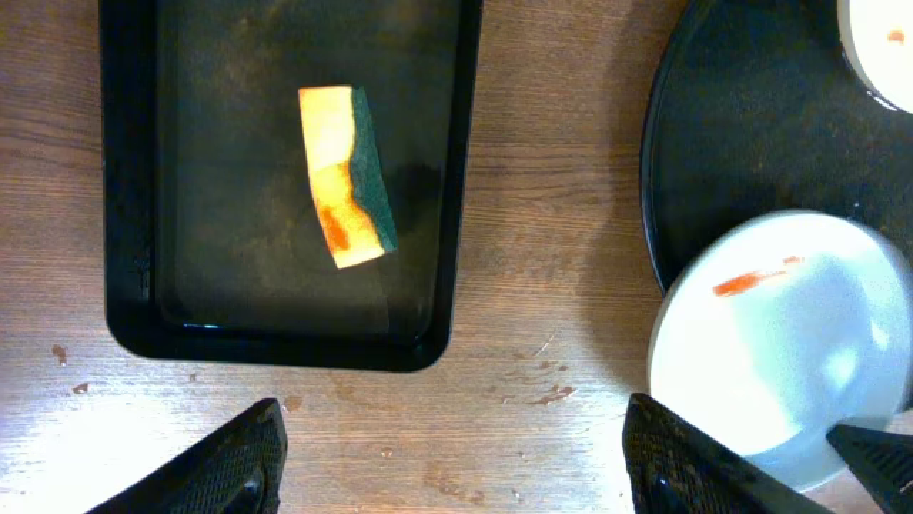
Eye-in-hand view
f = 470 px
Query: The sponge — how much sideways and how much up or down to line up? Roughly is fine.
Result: Left: 2 inches, then up: 0 inches
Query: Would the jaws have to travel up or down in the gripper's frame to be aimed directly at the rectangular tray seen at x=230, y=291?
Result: Down
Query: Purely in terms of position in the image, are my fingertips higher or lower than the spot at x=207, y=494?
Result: Higher
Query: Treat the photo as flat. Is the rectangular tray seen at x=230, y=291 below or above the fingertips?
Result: Above
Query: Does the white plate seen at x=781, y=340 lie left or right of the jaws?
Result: Right
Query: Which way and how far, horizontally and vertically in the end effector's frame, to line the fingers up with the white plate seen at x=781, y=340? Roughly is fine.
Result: Right: 9 inches, then down: 5 inches
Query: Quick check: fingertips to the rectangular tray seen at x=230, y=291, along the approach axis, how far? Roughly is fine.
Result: Roughly 7 inches
